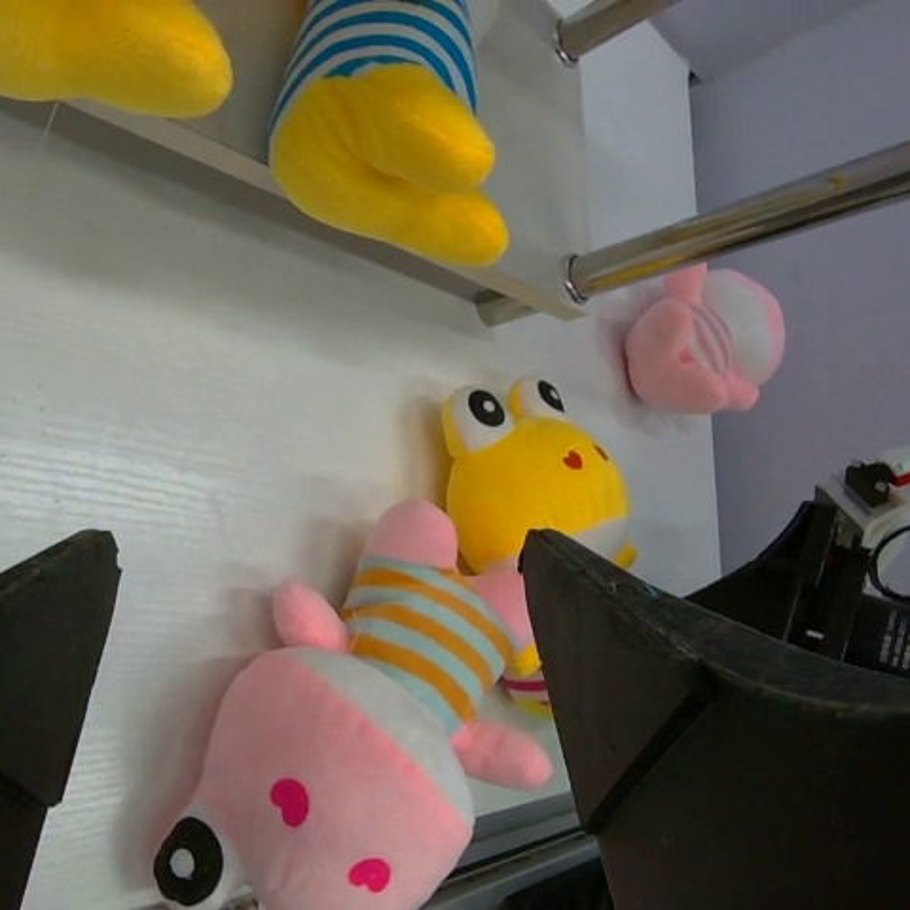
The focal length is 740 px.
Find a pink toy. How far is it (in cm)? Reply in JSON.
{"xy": [332, 804], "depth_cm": 25.6}
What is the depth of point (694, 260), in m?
0.385
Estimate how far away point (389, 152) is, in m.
0.235
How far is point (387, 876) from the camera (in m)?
0.262
